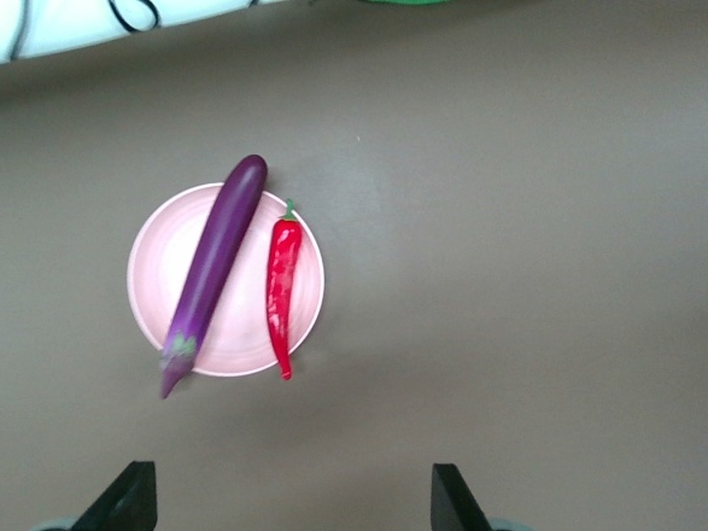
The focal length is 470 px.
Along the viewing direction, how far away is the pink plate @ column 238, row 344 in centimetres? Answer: 49.9 centimeters
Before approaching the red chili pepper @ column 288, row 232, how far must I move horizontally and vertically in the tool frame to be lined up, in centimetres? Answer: 2.7 centimeters left, then 9.8 centimeters up
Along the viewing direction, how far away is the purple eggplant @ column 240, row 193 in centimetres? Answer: 44.5 centimeters
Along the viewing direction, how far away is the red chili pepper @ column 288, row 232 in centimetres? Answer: 46.6 centimeters
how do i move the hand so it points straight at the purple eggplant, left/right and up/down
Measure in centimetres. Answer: 7.1 centimeters left, then 13.3 centimeters up
